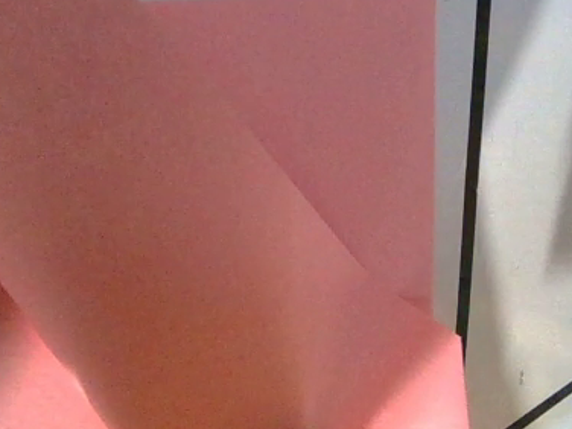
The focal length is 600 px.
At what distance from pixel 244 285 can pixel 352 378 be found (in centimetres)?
2.8

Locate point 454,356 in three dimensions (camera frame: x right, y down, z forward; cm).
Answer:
(3.1, 2.7, 11.0)

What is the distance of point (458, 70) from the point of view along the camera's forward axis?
0.10 m

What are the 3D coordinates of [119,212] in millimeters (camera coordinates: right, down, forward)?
(-18, 0, 65)

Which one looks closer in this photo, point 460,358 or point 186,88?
point 186,88

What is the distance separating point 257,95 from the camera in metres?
0.07

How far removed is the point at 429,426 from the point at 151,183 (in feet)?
0.24

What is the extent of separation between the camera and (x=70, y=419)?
0.07 metres

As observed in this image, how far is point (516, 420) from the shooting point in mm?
138

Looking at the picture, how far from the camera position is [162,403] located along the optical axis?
72 mm

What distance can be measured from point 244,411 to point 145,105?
4.2 cm

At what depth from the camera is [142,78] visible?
6.4cm

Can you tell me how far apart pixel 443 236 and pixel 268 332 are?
40mm

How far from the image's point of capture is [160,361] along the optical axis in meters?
0.07

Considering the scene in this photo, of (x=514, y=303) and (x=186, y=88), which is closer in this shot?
(x=186, y=88)

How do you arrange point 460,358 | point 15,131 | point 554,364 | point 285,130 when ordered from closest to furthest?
1. point 15,131
2. point 285,130
3. point 460,358
4. point 554,364

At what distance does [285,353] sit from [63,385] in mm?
31

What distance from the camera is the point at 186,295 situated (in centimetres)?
7.2

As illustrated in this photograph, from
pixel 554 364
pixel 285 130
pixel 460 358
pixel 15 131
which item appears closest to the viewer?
pixel 15 131

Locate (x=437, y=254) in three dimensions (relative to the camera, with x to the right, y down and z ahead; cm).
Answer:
(2.6, 0.7, 10.5)

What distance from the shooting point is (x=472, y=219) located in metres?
0.11

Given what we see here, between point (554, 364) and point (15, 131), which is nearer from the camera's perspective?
point (15, 131)

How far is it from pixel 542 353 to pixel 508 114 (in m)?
0.06
